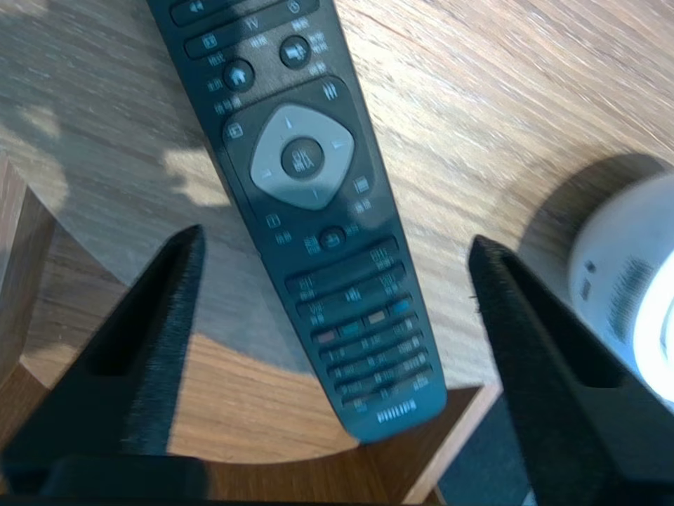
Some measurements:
does the white speaker located at x=660, y=280 exceed 0.1 m in distance from the camera Answer: Yes.
does the black remote located at x=302, y=211 exceed 0.36 m in distance from the camera Answer: No.
does the round table located at x=484, y=85 exceed 0.3 m in distance from the camera Answer: No.
does point x=85, y=220 exceed 0.3 m in distance from the camera Answer: No.
does point x=28, y=55 exceed 0.3 m in distance from the camera Answer: No.
does point x=385, y=21 exceed 0.2 m in distance from the camera Answer: No.
Say the depth of point x=585, y=205. Tell me briefly. Answer: The depth is 0.191 m.
